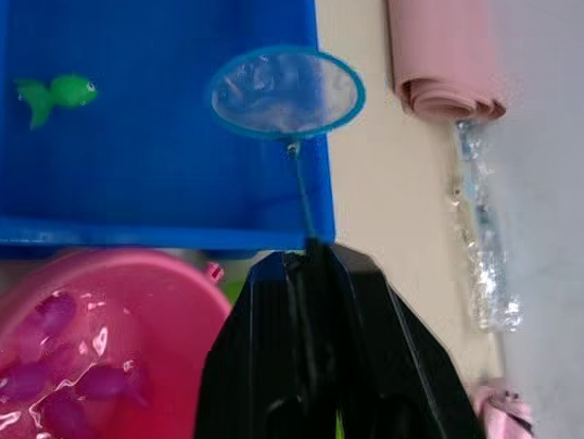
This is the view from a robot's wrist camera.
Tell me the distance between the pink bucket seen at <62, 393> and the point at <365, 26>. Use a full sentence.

The distance of the pink bucket seen at <62, 393> from the point at <365, 26> is about 452mm.

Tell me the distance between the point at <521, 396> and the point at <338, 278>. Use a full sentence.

The distance of the point at <521, 396> from the point at <338, 278> is about 655mm.

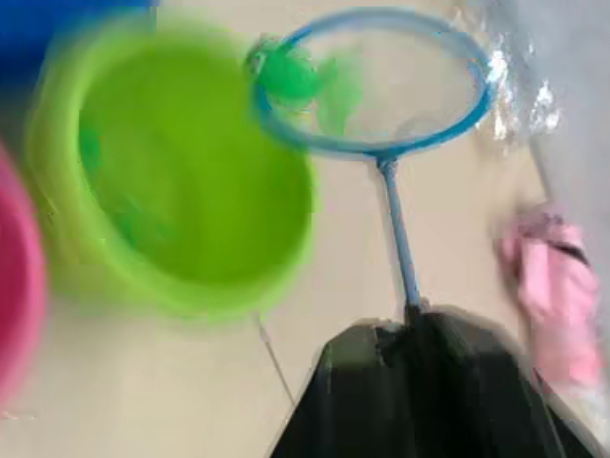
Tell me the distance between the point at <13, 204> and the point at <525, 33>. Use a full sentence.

The distance of the point at <13, 204> from the point at <525, 33> is about 556mm.

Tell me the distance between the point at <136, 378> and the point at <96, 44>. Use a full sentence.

The distance of the point at <136, 378> from the point at <96, 44> is about 145mm.

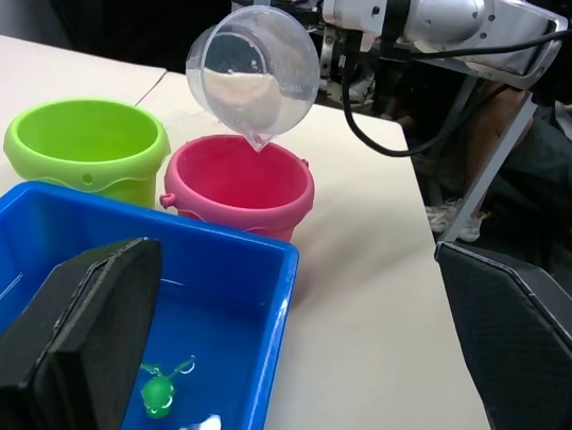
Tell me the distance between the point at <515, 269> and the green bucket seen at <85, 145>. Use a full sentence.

The distance of the point at <515, 269> from the green bucket seen at <85, 145> is about 349mm.

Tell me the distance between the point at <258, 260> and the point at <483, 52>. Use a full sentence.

The distance of the point at <258, 260> from the point at <483, 52> is about 214mm.

